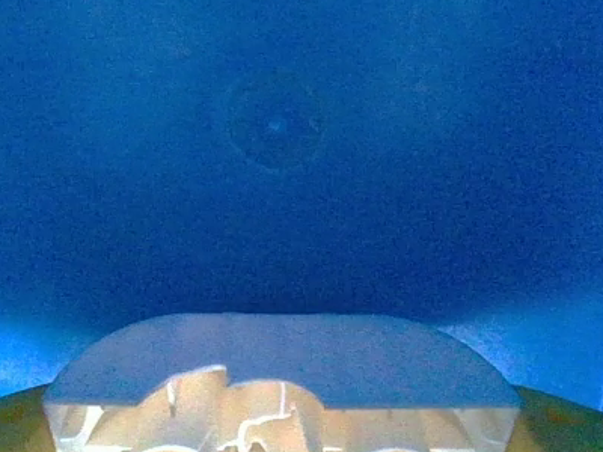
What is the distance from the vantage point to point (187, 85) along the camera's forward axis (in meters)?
0.089

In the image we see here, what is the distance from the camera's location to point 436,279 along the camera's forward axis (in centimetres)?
10.3

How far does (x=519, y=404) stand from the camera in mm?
83

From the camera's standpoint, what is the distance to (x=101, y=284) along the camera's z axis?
10.1 centimetres

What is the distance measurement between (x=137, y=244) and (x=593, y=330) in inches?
3.24

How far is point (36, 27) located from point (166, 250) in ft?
0.133

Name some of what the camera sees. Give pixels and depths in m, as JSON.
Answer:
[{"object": "cream brick", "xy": [281, 436], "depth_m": 0.086}]

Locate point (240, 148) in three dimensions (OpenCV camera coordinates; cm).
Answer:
(-1.0, -1.2, 9.3)

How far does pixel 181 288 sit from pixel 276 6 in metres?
0.050

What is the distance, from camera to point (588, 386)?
113 millimetres

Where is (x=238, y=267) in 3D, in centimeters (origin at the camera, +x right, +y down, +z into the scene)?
(-1.1, 0.7, 10.1)

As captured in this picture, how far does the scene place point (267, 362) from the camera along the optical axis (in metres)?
0.084

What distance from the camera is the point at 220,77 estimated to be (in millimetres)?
89

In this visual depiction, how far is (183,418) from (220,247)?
0.096 ft

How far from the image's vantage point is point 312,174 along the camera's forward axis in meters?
0.095
